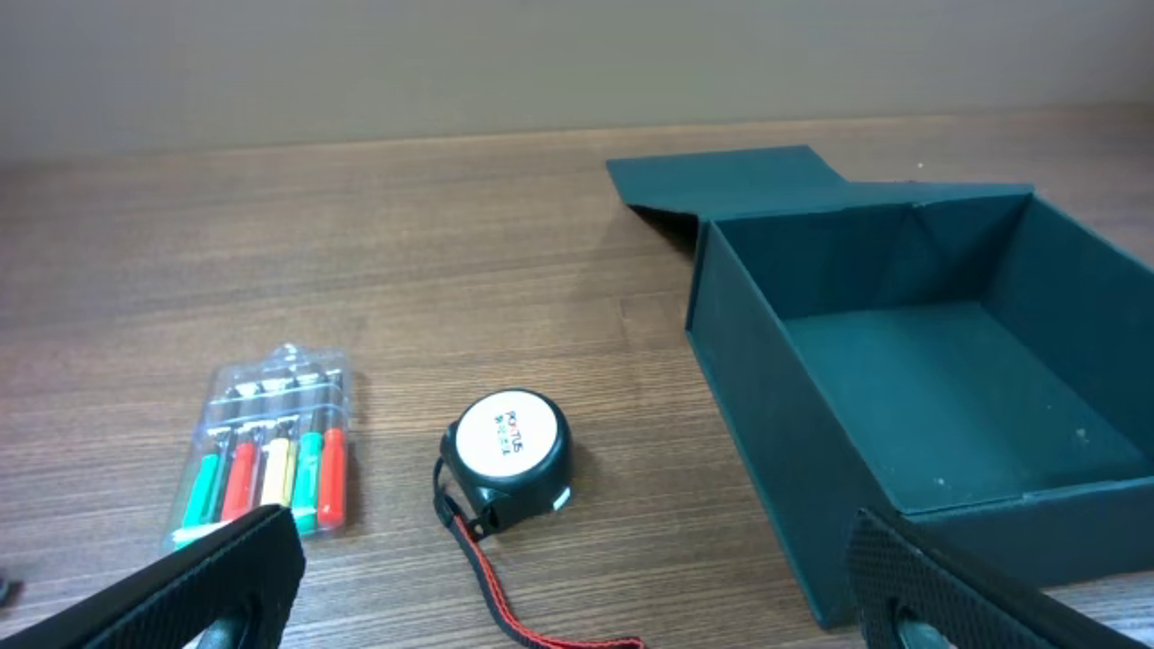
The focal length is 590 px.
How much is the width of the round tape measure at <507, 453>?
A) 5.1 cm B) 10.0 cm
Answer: A)
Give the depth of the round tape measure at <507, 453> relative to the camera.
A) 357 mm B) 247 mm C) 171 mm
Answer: B)
